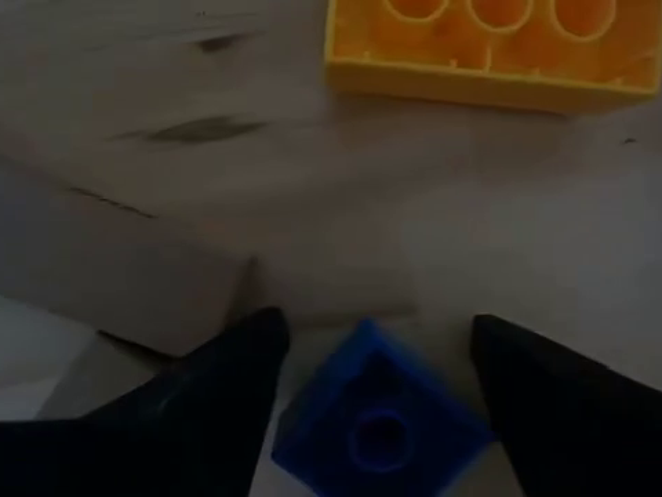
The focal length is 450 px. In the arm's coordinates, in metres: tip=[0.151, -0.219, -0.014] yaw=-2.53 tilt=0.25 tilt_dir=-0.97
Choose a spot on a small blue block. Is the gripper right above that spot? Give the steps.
Small blue block: at (379, 436)
Spot straight below the gripper: (381, 326)
Error right in the image ≈ -0.003 m
Error up in the image ≈ -0.018 m
Image right, in the arm's axes = (cos(yaw), sin(yaw)) = (cos(-2.53), sin(-2.53)) = (-0.819, -0.574)
Image up, in the arm's axes = (-sin(yaw), cos(yaw)) = (0.574, -0.819)
Move = error right * image right + error up * image up = -0.003 * (-0.819, -0.574) + (-0.018) * (0.574, -0.819) = (-0.008, 0.016) m
Target = tip + move = (0.151, -0.219) + (-0.008, 0.016) = (0.143, -0.203) m
Distance to move = sqrt((-0.008)^2 + 0.016^2) = 0.018 m
Lined up (within 0.02 m)? 0.018 < 0.02, so yes
